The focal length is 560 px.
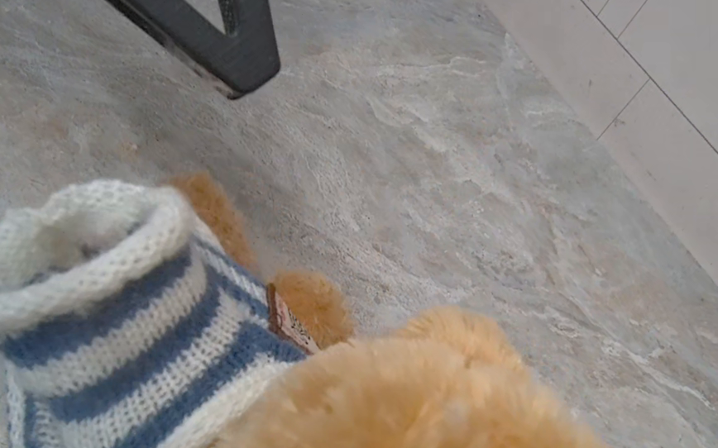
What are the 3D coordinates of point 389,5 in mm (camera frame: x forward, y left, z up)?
(669, -34, 213)

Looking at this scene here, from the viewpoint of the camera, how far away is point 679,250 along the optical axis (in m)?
0.601

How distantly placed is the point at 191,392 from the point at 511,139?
53.3 cm

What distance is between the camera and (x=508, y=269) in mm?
465

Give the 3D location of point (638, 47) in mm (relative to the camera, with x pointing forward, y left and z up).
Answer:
(670, -315, 177)

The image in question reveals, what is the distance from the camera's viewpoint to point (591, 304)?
1.576 feet

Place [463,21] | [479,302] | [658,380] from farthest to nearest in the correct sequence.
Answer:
[463,21], [658,380], [479,302]

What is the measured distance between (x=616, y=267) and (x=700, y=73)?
23.5 centimetres

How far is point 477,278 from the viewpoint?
1.448 feet

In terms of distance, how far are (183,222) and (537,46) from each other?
0.721 meters

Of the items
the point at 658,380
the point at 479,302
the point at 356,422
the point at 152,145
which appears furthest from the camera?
the point at 658,380

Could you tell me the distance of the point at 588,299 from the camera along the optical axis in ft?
1.586

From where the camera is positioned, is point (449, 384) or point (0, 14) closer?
point (449, 384)

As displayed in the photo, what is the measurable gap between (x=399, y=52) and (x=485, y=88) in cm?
10.4

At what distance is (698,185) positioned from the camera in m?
0.627

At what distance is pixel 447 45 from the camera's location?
0.670 metres

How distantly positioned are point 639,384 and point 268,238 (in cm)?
31.8

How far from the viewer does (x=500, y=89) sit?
659 mm

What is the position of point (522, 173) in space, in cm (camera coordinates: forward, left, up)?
(56.8, -16.2, 4.1)

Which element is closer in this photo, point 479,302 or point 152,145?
point 152,145

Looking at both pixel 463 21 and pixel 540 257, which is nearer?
pixel 540 257

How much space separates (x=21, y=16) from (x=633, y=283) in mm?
534

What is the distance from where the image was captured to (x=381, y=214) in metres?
0.444
